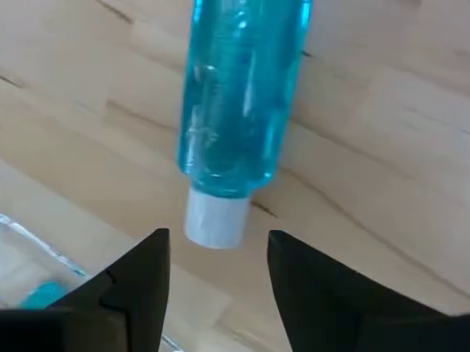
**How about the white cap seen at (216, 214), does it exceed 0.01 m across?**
Yes.

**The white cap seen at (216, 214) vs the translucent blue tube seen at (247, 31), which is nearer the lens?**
translucent blue tube

